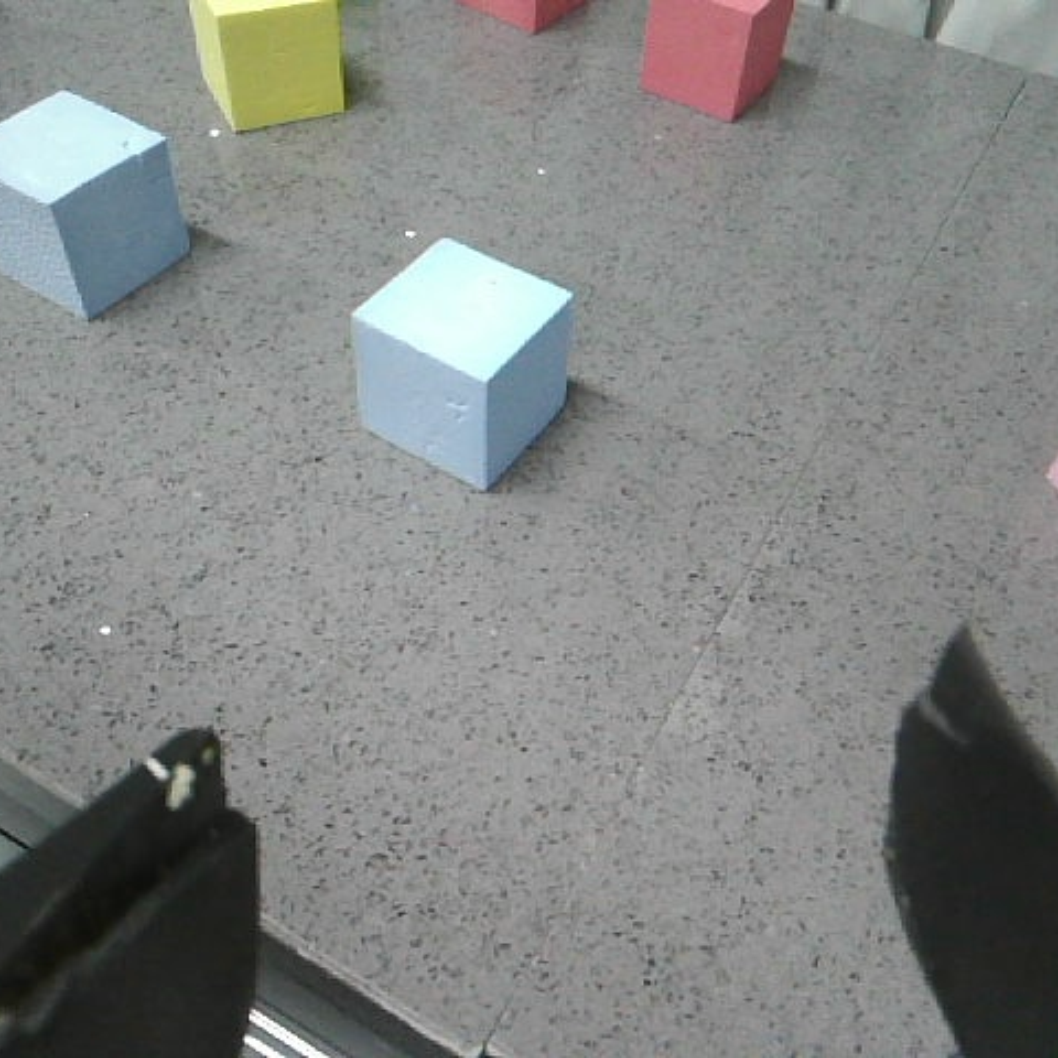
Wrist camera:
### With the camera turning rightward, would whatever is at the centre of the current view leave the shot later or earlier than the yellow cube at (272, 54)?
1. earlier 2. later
2

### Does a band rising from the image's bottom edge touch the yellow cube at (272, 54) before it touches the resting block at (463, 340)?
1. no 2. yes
1

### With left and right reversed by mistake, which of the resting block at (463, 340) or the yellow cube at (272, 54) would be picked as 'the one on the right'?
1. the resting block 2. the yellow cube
2

